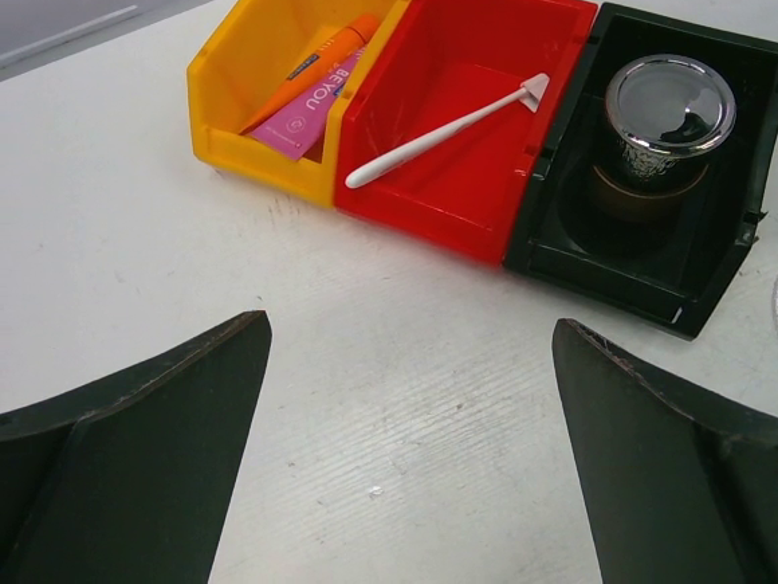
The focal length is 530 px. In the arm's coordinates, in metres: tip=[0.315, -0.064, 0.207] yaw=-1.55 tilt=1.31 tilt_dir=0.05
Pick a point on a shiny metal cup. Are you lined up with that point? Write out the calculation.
Shiny metal cup: at (668, 104)
Going straight down, the gripper lands at: (452, 423)
Error right in the image: about 0.118 m
Error up in the image: about 0.142 m
Image right, in the arm's axes = (cos(yaw), sin(yaw)) = (cos(-1.55), sin(-1.55)) = (0.021, -1.000)
Image up, in the arm's axes = (-sin(yaw), cos(yaw)) = (1.000, 0.021)
Move = error right * image right + error up * image up = 0.118 * (0.021, -1.000) + 0.142 * (1.000, 0.021) = (0.144, -0.115) m
Target = tip + move = (0.315, -0.064) + (0.144, -0.115) = (0.459, -0.179) m
Distance to move = sqrt(0.144^2 + (-0.115)^2) = 0.184 m
Lined up (within 0.02 m)? 0.184 >= 0.02, so no
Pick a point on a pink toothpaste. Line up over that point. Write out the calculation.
Pink toothpaste: at (293, 128)
Going straight down, the gripper lands at: (452, 423)
Error right in the image: about -0.108 m
Error up in the image: about 0.193 m
Image right, in the arm's axes = (cos(yaw), sin(yaw)) = (cos(-1.55), sin(-1.55)) = (0.021, -1.000)
Image up, in the arm's axes = (-sin(yaw), cos(yaw)) = (1.000, 0.021)
Move = error right * image right + error up * image up = -0.108 * (0.021, -1.000) + 0.193 * (1.000, 0.021) = (0.191, 0.112) m
Target = tip + move = (0.315, -0.064) + (0.191, 0.112) = (0.506, 0.048) m
Distance to move = sqrt(0.191^2 + 0.112^2) = 0.221 m
Lined up before moving (within 0.02 m)? 0.221 >= 0.02, so no
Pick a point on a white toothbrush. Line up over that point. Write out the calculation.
White toothbrush: at (526, 93)
Going straight down, the gripper lands at: (452, 423)
Error right in the image: about 0.058 m
Error up in the image: about 0.236 m
Image right, in the arm's axes = (cos(yaw), sin(yaw)) = (cos(-1.55), sin(-1.55)) = (0.021, -1.000)
Image up, in the arm's axes = (-sin(yaw), cos(yaw)) = (1.000, 0.021)
Move = error right * image right + error up * image up = 0.058 * (0.021, -1.000) + 0.236 * (1.000, 0.021) = (0.237, -0.053) m
Target = tip + move = (0.315, -0.064) + (0.237, -0.053) = (0.552, -0.117) m
Distance to move = sqrt(0.237^2 + (-0.053)^2) = 0.243 m
Lined up before moving (within 0.02 m)? 0.243 >= 0.02, so no
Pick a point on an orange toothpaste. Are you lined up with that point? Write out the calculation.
Orange toothpaste: at (353, 36)
Going straight down, the gripper lands at: (452, 423)
Error right in the image: about -0.072 m
Error up in the image: about 0.283 m
Image right, in the arm's axes = (cos(yaw), sin(yaw)) = (cos(-1.55), sin(-1.55)) = (0.021, -1.000)
Image up, in the arm's axes = (-sin(yaw), cos(yaw)) = (1.000, 0.021)
Move = error right * image right + error up * image up = -0.072 * (0.021, -1.000) + 0.283 * (1.000, 0.021) = (0.281, 0.078) m
Target = tip + move = (0.315, -0.064) + (0.281, 0.078) = (0.596, 0.014) m
Distance to move = sqrt(0.281^2 + 0.078^2) = 0.292 m
Lined up (within 0.02 m)? 0.292 >= 0.02, so no
